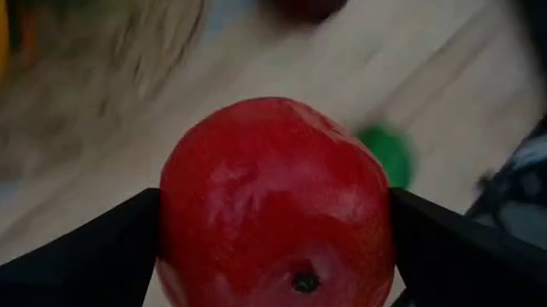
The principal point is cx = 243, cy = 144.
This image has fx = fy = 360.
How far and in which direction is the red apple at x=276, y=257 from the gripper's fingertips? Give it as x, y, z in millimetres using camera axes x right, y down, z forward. (-2, 7, -26)
